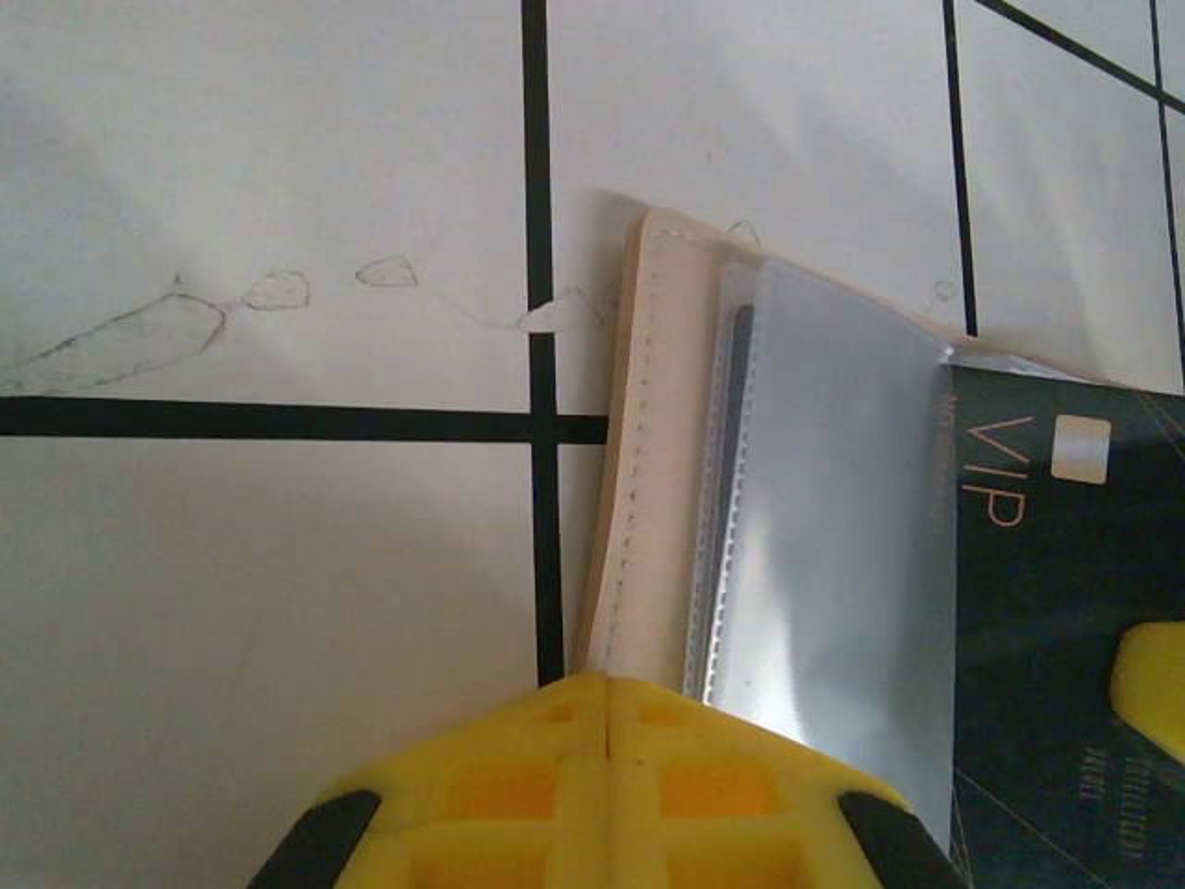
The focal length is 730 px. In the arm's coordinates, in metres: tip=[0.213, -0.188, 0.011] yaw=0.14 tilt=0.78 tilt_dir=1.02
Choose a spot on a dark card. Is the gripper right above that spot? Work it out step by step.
Dark card: pixel (1058, 612)
Going straight down, the gripper lands at: (581, 708)
Error right in the image ≈ 0.073 m
Error up in the image ≈ 0.011 m
Image right, in the arm's axes = (cos(yaw), sin(yaw)) = (cos(0.14), sin(0.14)) = (0.990, 0.140)
Image up, in the arm's axes = (-sin(yaw), cos(yaw)) = (-0.140, 0.990)
Move = error right * image right + error up * image up = 0.073 * (0.990, 0.140) + 0.011 * (-0.140, 0.990) = (0.071, 0.021) m
New position = tip + move = (0.213, -0.188) + (0.071, 0.021) = (0.284, -0.167) m
Distance to move = sqrt(0.071^2 + 0.021^2) = 0.074 m
Lined up (within 0.02 m)? 0.074 >= 0.02, so no
